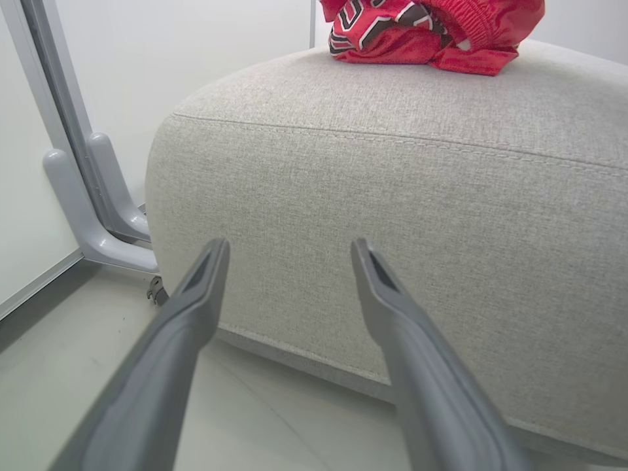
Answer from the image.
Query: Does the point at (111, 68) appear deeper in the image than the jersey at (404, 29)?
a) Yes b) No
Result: a) Yes
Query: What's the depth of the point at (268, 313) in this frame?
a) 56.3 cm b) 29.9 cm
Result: b) 29.9 cm
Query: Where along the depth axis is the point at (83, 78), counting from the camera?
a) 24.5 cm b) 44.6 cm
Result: b) 44.6 cm
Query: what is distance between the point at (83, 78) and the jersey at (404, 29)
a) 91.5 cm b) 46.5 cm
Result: b) 46.5 cm
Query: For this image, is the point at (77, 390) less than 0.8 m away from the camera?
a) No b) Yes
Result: b) Yes
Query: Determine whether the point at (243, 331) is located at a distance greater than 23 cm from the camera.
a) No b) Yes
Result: b) Yes
